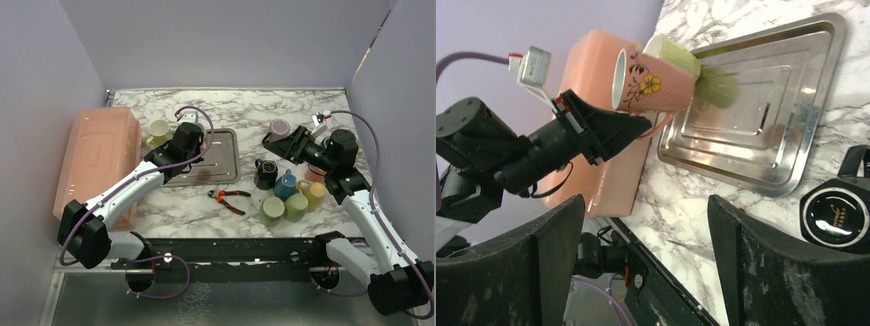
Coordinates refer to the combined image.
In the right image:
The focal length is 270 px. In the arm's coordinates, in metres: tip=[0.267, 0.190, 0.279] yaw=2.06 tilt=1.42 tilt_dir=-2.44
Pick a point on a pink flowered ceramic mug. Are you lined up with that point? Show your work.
Pink flowered ceramic mug: at (653, 85)
Where the gripper would land if it went straight down: (846, 241)
Error right in the picture ≈ -0.099 m
Error up in the picture ≈ 0.197 m
Picture right, in the arm's axes = (cos(yaw), sin(yaw)) = (cos(2.06), sin(2.06)) = (-0.470, 0.883)
Picture up, in the arm's axes = (-sin(yaw), cos(yaw)) = (-0.883, -0.470)
Move = error right × picture right + error up × picture up = -0.099 × (-0.470, 0.883) + 0.197 × (-0.883, -0.470) = (-0.127, -0.180) m
New position = tip + move = (0.267, 0.190) + (-0.127, -0.180) = (0.140, 0.010) m
Distance to move = √((-0.127)² + (-0.180)²) = 0.220 m
Lined up (within 0.02 m)? 0.220 ≥ 0.02, so no
